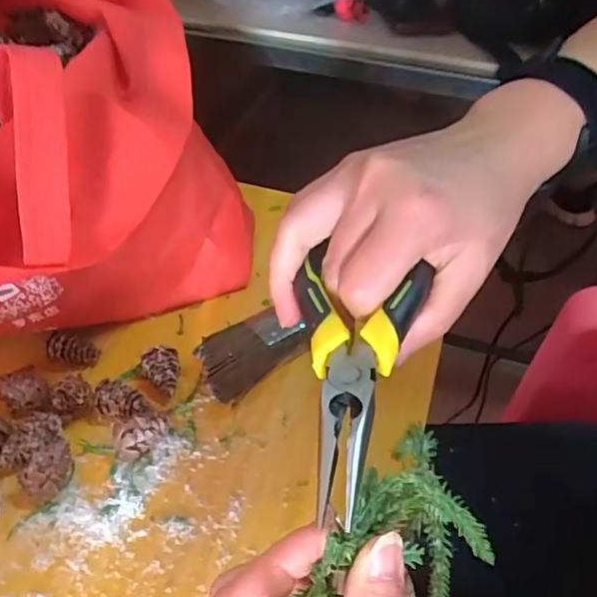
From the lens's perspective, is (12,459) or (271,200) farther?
(271,200)

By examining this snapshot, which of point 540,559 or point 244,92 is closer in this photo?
point 540,559

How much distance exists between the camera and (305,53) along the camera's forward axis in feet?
2.255

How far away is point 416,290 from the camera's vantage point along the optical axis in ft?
0.774

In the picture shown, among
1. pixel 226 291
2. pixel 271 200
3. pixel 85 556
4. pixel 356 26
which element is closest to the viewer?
pixel 85 556

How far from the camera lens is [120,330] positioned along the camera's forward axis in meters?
0.405

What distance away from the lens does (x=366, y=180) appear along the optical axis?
236 mm

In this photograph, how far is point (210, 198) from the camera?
41.8 centimetres

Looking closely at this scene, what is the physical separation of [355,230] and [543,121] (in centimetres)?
10.5

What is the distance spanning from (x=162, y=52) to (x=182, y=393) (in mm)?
232

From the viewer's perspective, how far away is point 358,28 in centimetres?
70.5

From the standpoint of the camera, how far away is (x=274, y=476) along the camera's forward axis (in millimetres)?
332

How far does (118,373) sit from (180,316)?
62 millimetres

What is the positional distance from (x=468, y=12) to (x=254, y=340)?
55.7cm

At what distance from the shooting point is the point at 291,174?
1.016m

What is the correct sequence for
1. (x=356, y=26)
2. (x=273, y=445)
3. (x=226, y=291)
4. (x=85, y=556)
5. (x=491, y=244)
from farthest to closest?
(x=356, y=26) → (x=226, y=291) → (x=273, y=445) → (x=85, y=556) → (x=491, y=244)

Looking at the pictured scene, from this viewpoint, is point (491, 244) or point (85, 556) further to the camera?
point (85, 556)

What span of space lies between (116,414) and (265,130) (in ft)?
2.129

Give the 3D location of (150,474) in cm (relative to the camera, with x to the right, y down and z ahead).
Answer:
(-8.4, 10.0, 32.8)

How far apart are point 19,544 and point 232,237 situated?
0.794ft

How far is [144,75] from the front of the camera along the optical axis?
39.5 cm

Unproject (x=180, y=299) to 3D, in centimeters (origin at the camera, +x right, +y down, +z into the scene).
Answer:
(-8.5, 0.1, 42.0)

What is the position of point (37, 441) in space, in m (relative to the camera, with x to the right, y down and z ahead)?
(-0.146, 0.080, 0.323)
